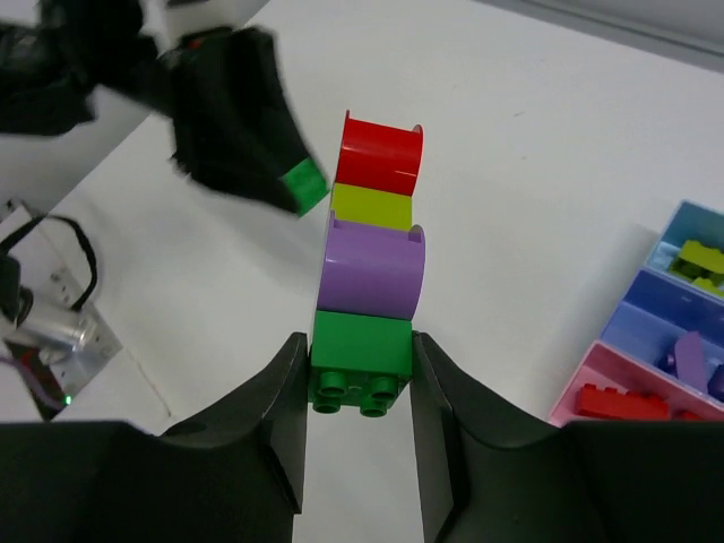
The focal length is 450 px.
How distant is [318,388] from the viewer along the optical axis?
0.135 meters

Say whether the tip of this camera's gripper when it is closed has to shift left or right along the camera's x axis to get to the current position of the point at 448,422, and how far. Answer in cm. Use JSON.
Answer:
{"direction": "right", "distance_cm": 1.7}

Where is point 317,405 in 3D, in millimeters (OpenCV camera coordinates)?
(-17, 41, 140)

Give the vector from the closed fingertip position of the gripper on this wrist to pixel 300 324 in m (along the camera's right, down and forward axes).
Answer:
(-0.077, 0.033, 0.363)

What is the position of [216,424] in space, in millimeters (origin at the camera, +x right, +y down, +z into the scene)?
(-25, 24, 73)

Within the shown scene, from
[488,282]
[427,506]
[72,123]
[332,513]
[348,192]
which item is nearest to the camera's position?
[427,506]

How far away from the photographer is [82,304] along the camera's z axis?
1.995 ft

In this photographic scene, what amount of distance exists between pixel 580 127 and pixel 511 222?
0.147 meters

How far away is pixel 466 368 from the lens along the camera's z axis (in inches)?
17.27

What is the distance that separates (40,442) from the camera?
0.033 m

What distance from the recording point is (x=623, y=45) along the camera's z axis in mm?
546

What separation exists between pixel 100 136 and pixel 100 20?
620mm

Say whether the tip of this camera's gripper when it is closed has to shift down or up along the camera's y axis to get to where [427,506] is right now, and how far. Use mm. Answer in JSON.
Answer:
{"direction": "down", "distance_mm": 36}

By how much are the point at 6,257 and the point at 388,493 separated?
499 mm

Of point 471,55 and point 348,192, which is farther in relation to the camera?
point 471,55

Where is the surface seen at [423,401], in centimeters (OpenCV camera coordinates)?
(1.4, 3.1, 11.3)

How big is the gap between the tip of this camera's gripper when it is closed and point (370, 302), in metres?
0.016

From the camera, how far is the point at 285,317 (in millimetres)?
521

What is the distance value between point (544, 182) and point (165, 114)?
387mm

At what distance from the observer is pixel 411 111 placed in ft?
1.963

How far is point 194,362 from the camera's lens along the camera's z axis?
0.531 metres

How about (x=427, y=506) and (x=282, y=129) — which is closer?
(x=427, y=506)

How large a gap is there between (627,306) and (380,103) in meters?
0.408

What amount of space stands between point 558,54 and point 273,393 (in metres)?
0.626

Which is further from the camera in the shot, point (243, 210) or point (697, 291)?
point (243, 210)

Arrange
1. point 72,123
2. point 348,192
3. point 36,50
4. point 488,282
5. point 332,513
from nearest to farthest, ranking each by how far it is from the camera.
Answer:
point 348,192
point 36,50
point 72,123
point 332,513
point 488,282

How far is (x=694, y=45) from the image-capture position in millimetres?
522
